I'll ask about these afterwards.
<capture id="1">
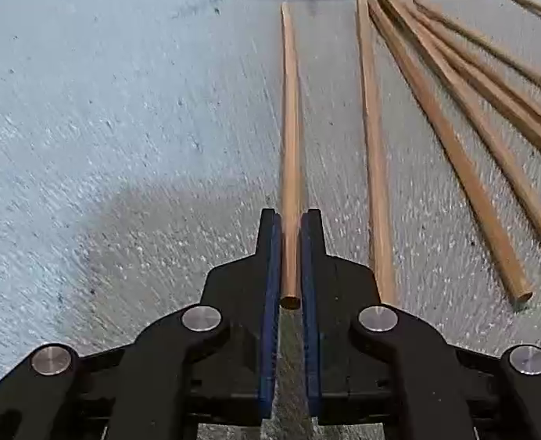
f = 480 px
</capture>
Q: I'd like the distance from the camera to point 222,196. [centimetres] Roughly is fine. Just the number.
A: 18
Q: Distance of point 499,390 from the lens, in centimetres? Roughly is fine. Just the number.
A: 7
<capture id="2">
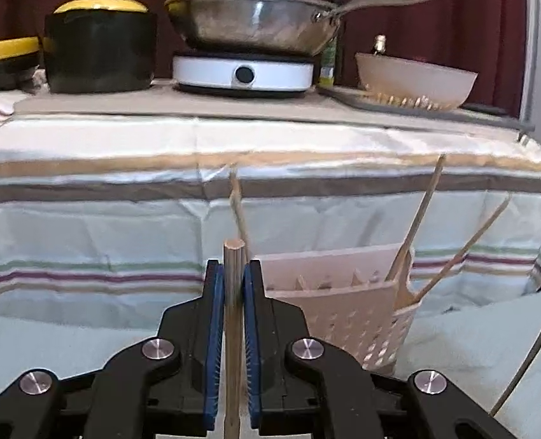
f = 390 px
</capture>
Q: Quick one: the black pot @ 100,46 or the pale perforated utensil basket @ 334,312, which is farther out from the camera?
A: black pot
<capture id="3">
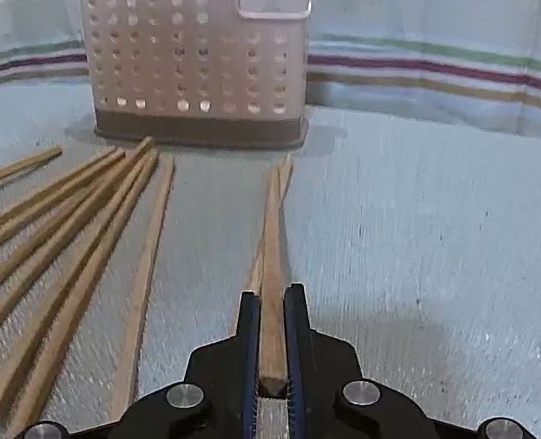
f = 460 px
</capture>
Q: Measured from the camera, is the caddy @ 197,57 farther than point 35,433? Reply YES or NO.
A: YES
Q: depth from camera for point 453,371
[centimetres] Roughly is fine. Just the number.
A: 18
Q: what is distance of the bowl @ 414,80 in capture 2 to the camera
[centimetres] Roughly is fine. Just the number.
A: 58
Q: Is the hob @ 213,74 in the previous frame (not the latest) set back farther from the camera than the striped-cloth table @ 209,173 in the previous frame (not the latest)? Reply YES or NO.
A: YES
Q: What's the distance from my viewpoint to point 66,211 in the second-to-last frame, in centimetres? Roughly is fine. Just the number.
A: 49
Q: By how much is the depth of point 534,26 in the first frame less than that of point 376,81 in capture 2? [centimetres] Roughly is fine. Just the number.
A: 36
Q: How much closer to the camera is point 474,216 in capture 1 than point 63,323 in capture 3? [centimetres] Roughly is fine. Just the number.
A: 3
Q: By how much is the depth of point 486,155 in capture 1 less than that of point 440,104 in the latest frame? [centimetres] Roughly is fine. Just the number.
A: 30
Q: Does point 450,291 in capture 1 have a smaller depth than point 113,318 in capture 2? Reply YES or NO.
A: YES
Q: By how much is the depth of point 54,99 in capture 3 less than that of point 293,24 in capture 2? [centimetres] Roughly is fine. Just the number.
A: 8
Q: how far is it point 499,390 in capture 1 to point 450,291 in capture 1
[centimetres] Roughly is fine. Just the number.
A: 8
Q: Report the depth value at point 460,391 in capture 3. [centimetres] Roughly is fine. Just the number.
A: 17
